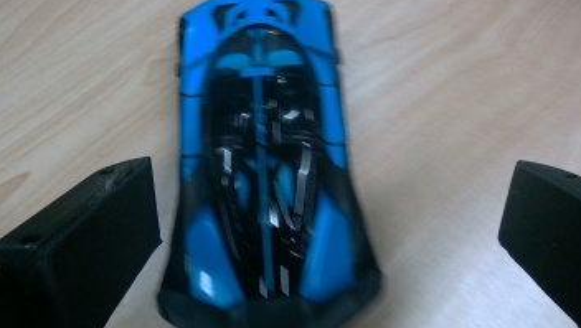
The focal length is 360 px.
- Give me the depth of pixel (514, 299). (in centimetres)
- 13.3 centimetres
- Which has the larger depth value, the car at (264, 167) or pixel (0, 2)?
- Pixel (0, 2)
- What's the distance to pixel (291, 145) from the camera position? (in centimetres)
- 12.7 centimetres
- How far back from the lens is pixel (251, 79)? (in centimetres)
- 13.7 centimetres
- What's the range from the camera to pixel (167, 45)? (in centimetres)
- 17.5 centimetres
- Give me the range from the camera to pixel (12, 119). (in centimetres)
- 16.5 centimetres
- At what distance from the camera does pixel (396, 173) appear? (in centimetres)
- 15.0 centimetres
